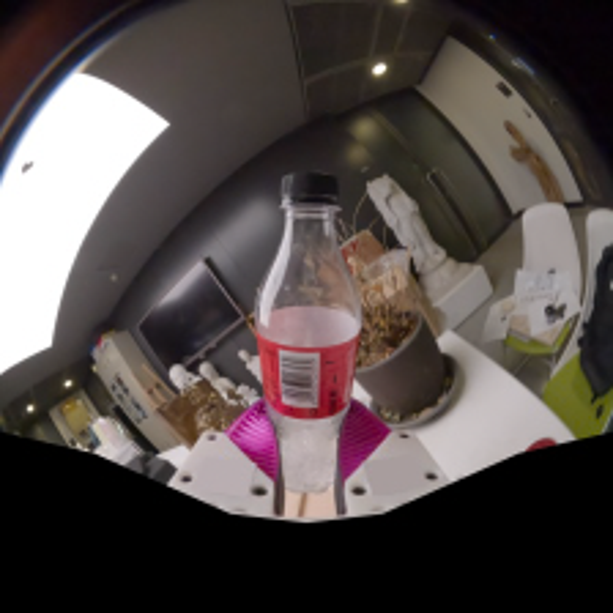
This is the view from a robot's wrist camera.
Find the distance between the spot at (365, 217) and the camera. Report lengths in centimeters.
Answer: 253.5
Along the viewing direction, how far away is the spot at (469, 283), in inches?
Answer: 70.6
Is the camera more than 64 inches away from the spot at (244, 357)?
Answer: yep
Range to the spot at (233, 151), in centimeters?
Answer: 204.7
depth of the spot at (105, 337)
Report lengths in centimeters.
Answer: 260.1
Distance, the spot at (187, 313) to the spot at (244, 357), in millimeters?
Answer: 956
